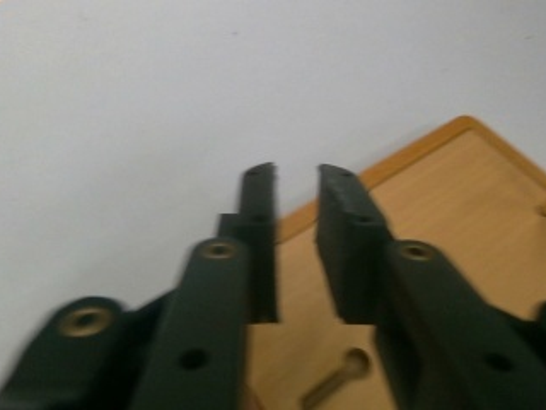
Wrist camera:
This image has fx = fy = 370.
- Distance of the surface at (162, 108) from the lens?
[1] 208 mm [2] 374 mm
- 1
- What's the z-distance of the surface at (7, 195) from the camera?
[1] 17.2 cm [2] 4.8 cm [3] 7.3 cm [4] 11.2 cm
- 1
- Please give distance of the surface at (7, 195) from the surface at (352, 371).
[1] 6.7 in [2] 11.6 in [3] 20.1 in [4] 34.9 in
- 1
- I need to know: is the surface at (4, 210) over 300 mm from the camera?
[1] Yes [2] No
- 2
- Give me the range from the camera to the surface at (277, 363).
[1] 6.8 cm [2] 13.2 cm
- 2
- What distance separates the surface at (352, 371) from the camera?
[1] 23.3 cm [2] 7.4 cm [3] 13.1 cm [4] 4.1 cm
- 3
